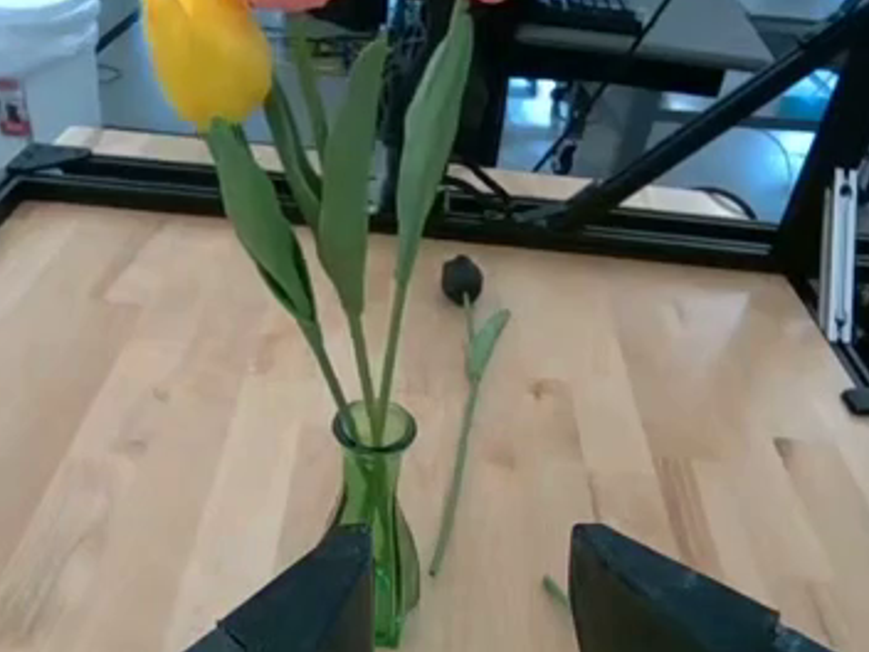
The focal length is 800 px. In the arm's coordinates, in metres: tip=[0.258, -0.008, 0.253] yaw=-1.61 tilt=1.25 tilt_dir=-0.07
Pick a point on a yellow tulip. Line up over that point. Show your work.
Yellow tulip: at (206, 43)
Spot straight below the gripper: below the picture
Offset right in the picture ~ -0.063 m
Offset up in the picture ~ 0.145 m
Picture right, in the arm's axes = (cos(yaw), sin(yaw)) = (cos(-1.61), sin(-1.61)) = (-0.039, -0.999)
Picture up, in the arm's axes = (-sin(yaw), cos(yaw)) = (0.999, -0.039)
Move = offset right * picture right + offset up * picture up = -0.063 * (-0.039, -0.999) + 0.145 * (0.999, -0.039) = (0.147, 0.057) m
Target = tip + move = (0.258, -0.008) + (0.147, 0.057) = (0.405, 0.049) m
Length of the move = sqrt(0.147**2 + 0.057**2) = 0.158 m
Lined up before moving (within 0.02 m)? 0.158 >= 0.02, so no
